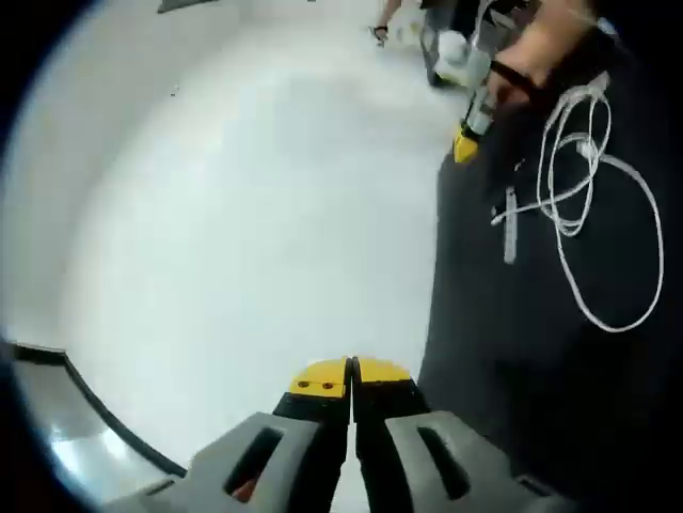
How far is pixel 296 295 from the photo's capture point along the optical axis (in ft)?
1.797

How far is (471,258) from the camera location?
0.437 meters

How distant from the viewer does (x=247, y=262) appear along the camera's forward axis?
1.883 ft

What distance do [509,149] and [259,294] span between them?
0.653 metres

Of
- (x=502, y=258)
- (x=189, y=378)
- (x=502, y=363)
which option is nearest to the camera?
(x=502, y=363)

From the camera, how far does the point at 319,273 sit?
0.572m

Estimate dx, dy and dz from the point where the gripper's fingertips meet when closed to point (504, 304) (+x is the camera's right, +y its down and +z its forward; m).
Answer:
(0.253, 0.024, 0.169)

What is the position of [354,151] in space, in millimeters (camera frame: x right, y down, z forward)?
(25, -377, 742)

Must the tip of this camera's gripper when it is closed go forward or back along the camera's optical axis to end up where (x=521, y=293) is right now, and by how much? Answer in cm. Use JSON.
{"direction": "forward", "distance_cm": 13.3}

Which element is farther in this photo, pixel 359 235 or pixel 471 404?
pixel 359 235

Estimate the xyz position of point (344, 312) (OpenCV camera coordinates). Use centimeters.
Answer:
(-0.8, 13.3, 53.8)

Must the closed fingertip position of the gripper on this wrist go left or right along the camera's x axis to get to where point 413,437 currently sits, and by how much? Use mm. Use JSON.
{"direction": "right", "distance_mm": 21}

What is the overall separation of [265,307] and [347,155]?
558mm

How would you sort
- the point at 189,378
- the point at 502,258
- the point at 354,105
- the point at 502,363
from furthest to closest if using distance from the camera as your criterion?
the point at 354,105 → the point at 189,378 → the point at 502,258 → the point at 502,363

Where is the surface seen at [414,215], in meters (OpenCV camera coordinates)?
(0.201, -0.126, 0.652)

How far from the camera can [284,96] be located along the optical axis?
0.880m

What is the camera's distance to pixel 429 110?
2.918 ft

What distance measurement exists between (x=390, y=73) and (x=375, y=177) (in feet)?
3.085

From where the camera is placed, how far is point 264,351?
492mm

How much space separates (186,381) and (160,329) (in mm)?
175

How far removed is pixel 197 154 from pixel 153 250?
0.453m

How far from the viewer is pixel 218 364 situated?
0.465 m

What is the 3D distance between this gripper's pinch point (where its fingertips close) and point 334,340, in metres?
0.415

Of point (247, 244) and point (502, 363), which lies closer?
point (502, 363)

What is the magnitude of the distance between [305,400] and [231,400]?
556 mm

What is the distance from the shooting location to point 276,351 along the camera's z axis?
0.495 meters
